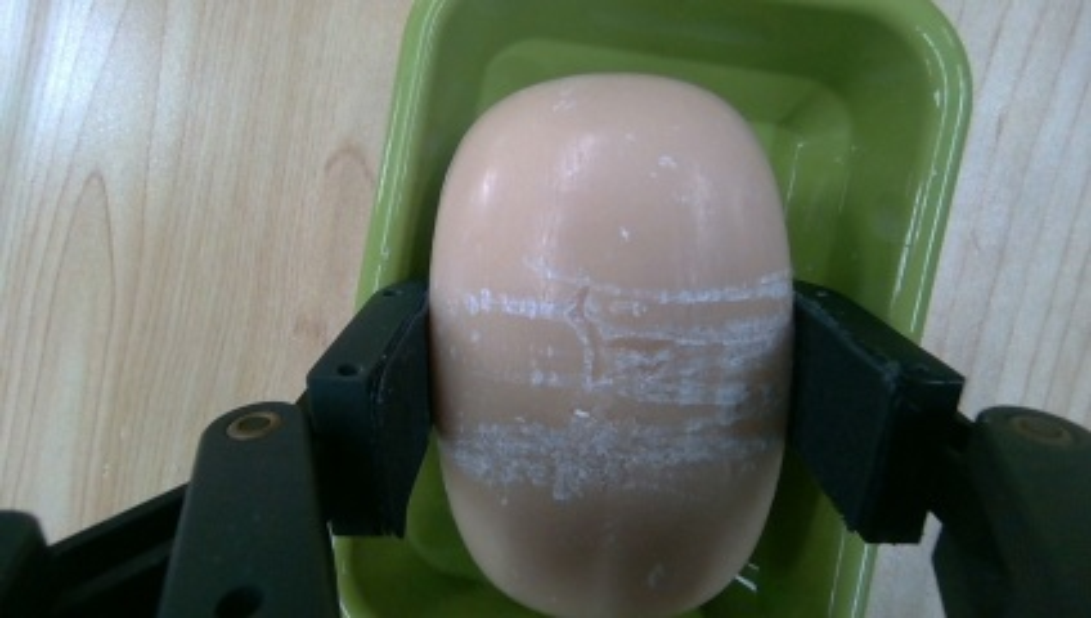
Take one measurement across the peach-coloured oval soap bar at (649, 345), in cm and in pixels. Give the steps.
Physical span: about 4.9 cm
Edges: (433, 345), (788, 345)
Span in pixels = 788 - 433 = 355 px
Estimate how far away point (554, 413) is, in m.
0.072
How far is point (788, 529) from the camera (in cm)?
9.6
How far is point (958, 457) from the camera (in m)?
0.065
